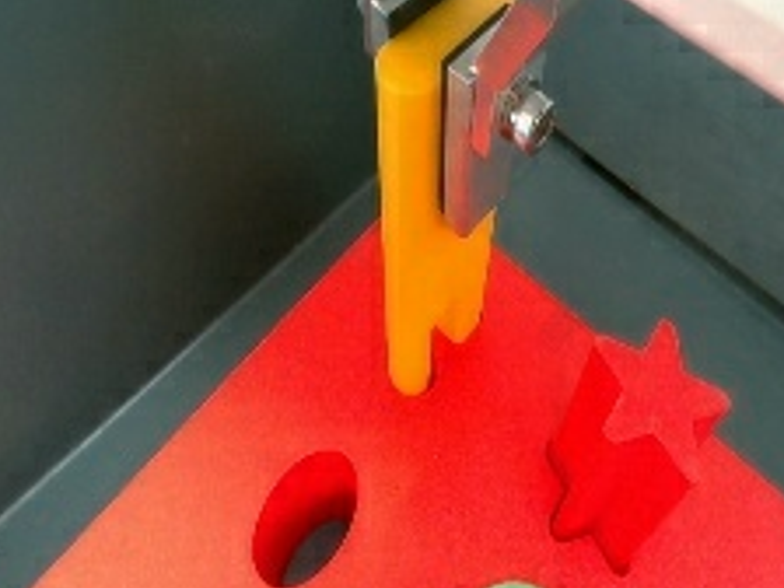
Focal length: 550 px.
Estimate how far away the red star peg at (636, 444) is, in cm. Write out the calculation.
True size ≈ 3.8 cm
Edges: (567, 414), (698, 471)
Apparent size = √((698 - 567)² + (471 - 414)²) = 143 px
Distance from the camera = focal length · true size / apparent size = 550 · 3.8 / 143 = 14.6 cm
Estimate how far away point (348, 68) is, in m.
0.276
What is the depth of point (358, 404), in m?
0.189
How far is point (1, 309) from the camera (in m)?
0.195
